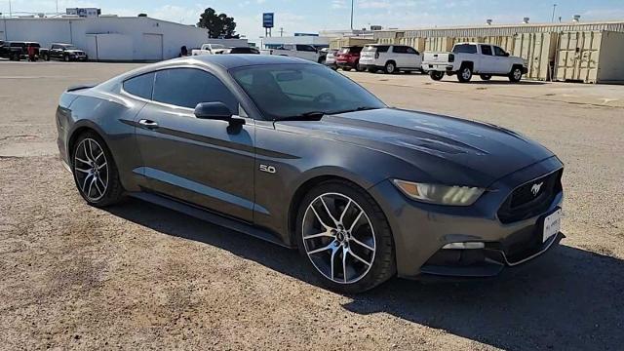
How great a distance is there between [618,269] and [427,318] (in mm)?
1676

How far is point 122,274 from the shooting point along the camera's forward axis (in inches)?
153

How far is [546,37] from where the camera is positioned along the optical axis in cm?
3009

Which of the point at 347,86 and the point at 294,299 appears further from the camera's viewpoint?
the point at 347,86

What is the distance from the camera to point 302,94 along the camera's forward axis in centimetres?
454

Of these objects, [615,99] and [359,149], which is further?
[615,99]

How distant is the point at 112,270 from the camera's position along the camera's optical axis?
155 inches

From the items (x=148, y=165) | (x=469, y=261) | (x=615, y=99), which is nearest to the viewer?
(x=469, y=261)

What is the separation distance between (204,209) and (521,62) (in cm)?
2762

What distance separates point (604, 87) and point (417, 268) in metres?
25.4

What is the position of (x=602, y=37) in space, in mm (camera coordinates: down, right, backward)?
(-6606, 13888, -27094)

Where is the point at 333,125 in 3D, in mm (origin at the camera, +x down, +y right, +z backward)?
(-346, 151, -3896)

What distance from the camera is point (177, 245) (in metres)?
4.46

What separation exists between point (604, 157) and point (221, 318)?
6.91 metres

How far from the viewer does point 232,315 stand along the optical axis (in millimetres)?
3334

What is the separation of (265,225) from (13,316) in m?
1.64

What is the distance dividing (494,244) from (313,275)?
1239mm

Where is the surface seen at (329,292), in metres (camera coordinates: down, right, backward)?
(0.76, 0.11, -3.66)

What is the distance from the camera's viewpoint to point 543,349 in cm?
301

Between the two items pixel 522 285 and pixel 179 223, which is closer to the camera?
pixel 522 285

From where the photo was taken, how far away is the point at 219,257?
4207 mm

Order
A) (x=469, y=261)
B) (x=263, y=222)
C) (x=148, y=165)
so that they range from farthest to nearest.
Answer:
(x=148, y=165)
(x=263, y=222)
(x=469, y=261)

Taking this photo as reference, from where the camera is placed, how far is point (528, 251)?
3.47 m
